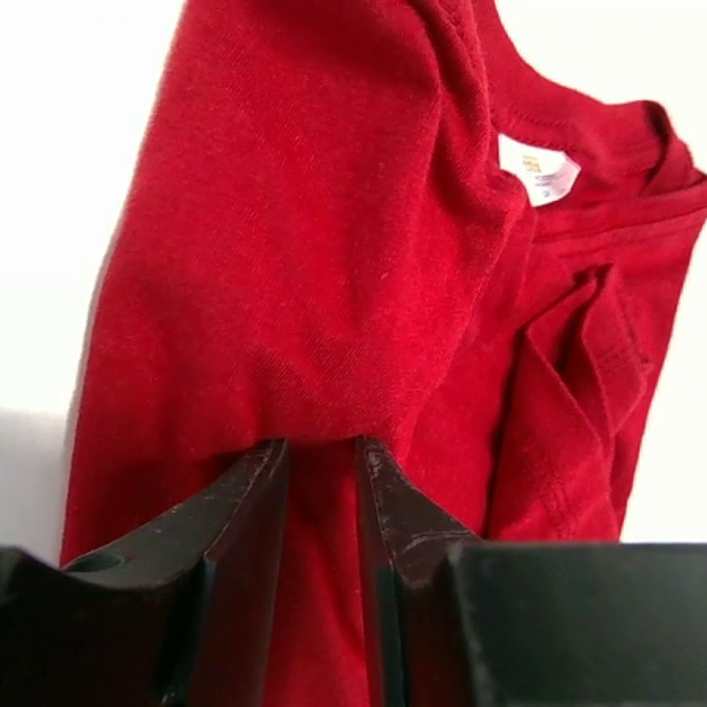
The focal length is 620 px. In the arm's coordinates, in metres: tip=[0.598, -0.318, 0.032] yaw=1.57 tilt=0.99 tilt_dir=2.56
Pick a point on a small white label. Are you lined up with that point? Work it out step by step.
Small white label: at (547, 173)
Spot straight below the gripper: (317, 451)
Gap right in the picture ≈ 0.093 m
Gap up in the picture ≈ 0.079 m
Picture right, in the arm's axes = (cos(yaw), sin(yaw)) = (cos(1.57), sin(1.57)) = (0.001, 1.000)
Picture up, in the arm's axes = (-sin(yaw), cos(yaw)) = (-1.000, 0.001)
Move = gap right × picture right + gap up × picture up = 0.093 × (0.001, 1.000) + 0.079 × (-1.000, 0.001) = (-0.079, 0.093) m
New position = tip + move = (0.598, -0.318) + (-0.079, 0.093) = (0.519, -0.225) m
Distance to move = √((-0.079)² + 0.093²) = 0.122 m
Lined up (within 0.02 m)? 0.122 ≥ 0.02, so no
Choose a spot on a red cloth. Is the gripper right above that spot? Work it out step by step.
Red cloth: at (331, 273)
Spot straight below the gripper: (317, 451)
Gap right in the picture ≈ 0.006 m
Gap up in the picture ≈ 0.043 m
Picture right, in the arm's axes = (cos(yaw), sin(yaw)) = (cos(1.57), sin(1.57)) = (0.001, 1.000)
Picture up, in the arm's axes = (-sin(yaw), cos(yaw)) = (-1.000, 0.001)
Move = gap right × picture right + gap up × picture up = 0.006 × (0.001, 1.000) + 0.043 × (-1.000, 0.001) = (-0.043, 0.006) m
New position = tip + move = (0.598, -0.318) + (-0.043, 0.006) = (0.555, -0.312) m
Distance to move = √((-0.043)² + 0.006²) = 0.043 m
Lined up (within 0.02 m)? 0.043 ≥ 0.02, so no
